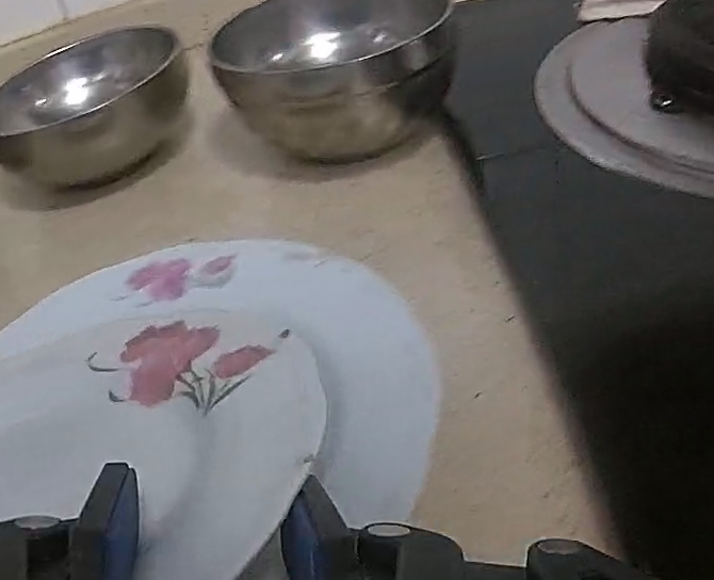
Q1. Roughly how far is point column 680, row 383 from point column 532, row 226 in the actual scene, in cm?
A1. Just about 8.4 centimeters.

Q2. Quick one: depth of point column 532, row 226, in cm?
A2. 26.0 centimeters from the camera.

Q3. how far behind point column 681, row 351, depth-wise, is point column 549, row 14, in cm?
A3. 18.4 centimeters more distance.

